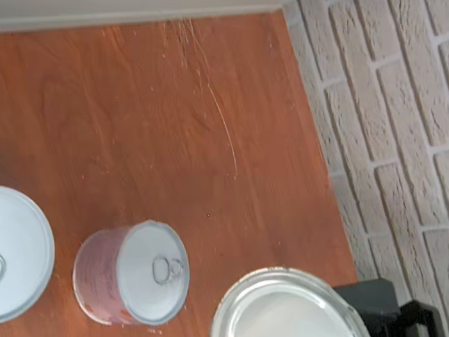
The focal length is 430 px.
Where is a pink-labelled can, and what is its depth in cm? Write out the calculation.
Pixel: (132, 266)
Edge pixels: (73, 273), (188, 273)
Span in the image = 188 - 73 = 115 px
Physical span ~ 9.4 cm
Distance = focal length * physical span / span in the image = 430 * 9.4 / 115 = 35.1 cm
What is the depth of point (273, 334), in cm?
17.7
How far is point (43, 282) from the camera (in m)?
0.276
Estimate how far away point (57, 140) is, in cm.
37.4
